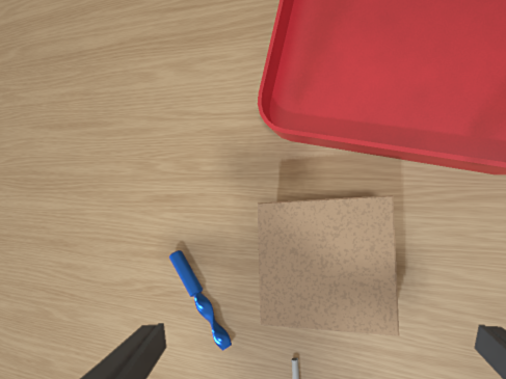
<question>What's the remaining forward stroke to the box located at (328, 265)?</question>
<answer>0.067 metres</answer>
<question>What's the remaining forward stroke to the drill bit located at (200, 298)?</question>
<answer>0.110 metres</answer>
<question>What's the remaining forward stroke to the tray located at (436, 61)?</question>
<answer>0.111 metres</answer>
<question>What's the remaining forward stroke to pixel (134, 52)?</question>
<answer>0.194 metres</answer>
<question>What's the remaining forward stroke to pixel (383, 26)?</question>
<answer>0.127 metres</answer>
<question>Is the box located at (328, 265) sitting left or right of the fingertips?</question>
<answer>right</answer>
